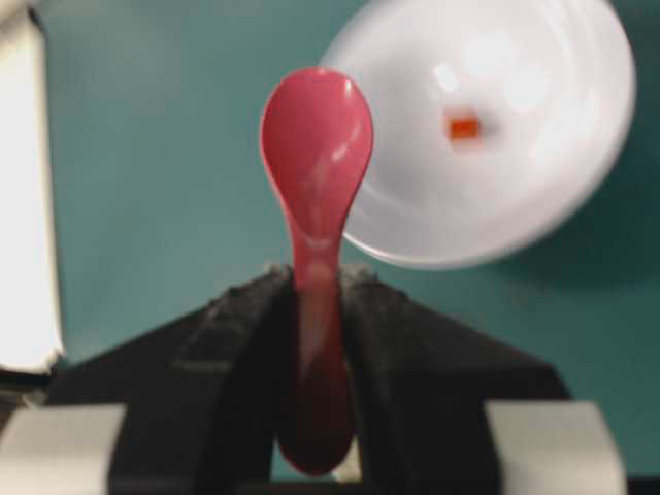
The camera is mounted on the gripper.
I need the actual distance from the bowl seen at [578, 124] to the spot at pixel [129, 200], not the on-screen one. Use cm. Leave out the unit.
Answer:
32.8
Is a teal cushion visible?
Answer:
No
